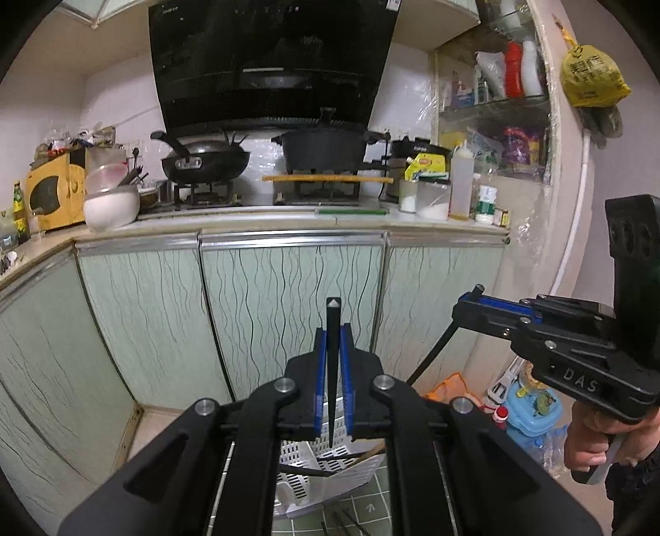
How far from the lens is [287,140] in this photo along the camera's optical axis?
2.421 feet

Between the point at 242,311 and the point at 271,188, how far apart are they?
64.6cm

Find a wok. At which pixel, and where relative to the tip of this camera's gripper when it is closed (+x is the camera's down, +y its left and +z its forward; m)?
(206,163), offset (-0.360, 0.362, 0.499)

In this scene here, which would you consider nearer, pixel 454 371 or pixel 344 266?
pixel 344 266

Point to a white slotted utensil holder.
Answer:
(334,468)

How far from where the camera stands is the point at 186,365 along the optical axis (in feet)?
2.155

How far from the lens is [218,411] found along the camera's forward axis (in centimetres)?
6.3

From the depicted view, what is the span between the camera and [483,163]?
65.4 cm

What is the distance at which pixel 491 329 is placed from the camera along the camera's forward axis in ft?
0.415

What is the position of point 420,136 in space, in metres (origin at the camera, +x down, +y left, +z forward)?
(-0.666, -0.432, 1.042)

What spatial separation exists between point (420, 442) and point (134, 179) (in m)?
0.771

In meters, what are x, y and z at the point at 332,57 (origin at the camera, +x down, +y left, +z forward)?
(-0.779, -0.006, 0.665)

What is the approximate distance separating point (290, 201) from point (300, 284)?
0.279 metres

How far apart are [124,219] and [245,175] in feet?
1.984

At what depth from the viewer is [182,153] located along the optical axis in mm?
554

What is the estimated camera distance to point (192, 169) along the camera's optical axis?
617 mm

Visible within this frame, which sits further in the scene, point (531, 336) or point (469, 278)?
point (469, 278)

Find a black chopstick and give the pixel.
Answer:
[332, 371]

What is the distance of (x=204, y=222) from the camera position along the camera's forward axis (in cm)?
52.8

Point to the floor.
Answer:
(591, 506)

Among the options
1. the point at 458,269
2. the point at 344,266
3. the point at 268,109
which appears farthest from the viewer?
the point at 268,109
